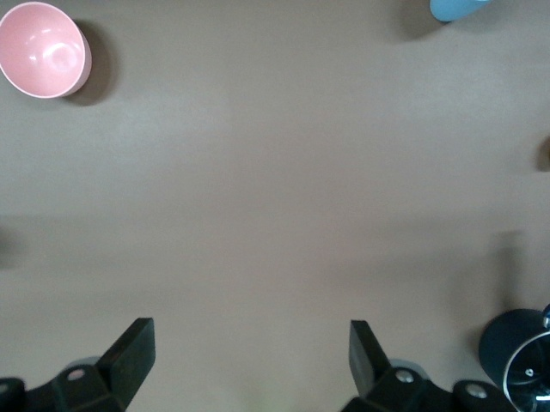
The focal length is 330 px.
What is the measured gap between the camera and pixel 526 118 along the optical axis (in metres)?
0.540

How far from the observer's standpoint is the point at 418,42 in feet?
1.724

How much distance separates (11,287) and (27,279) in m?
0.037

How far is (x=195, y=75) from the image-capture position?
54.3 cm

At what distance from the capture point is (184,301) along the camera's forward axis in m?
0.612

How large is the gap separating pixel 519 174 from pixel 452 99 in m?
0.173

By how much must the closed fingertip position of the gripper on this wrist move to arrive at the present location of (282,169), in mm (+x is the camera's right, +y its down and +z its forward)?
(19, -124, 402)

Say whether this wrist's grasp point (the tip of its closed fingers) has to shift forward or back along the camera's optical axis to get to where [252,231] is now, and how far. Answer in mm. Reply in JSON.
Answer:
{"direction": "forward", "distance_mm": 421}

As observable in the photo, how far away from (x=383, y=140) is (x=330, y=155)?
0.092m

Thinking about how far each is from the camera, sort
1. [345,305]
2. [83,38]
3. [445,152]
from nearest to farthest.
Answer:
[83,38] → [445,152] → [345,305]

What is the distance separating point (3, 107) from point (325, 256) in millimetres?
607

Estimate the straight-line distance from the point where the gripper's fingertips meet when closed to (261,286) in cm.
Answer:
44.7

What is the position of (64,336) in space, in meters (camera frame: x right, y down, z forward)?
(-0.407, 0.247, 0.630)

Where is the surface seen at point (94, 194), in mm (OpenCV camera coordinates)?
(-322, -23, 581)

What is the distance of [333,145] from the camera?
55.6cm

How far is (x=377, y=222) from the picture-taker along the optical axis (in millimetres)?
576

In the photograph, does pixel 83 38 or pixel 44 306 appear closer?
pixel 83 38

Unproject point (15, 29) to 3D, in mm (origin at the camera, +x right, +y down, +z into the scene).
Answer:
(-397, -269, 500)

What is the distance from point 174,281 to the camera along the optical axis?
60.6 centimetres

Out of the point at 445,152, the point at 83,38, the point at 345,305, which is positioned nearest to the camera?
the point at 83,38

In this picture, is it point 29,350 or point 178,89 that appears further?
point 29,350

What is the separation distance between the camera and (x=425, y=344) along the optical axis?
24.12 inches

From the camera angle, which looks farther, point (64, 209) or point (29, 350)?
point (29, 350)

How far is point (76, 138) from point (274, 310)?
461mm

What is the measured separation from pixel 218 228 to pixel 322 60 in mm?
331

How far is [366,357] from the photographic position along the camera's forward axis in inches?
4.68

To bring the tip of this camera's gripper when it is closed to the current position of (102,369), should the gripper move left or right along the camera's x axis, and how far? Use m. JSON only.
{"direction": "left", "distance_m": 0.049}
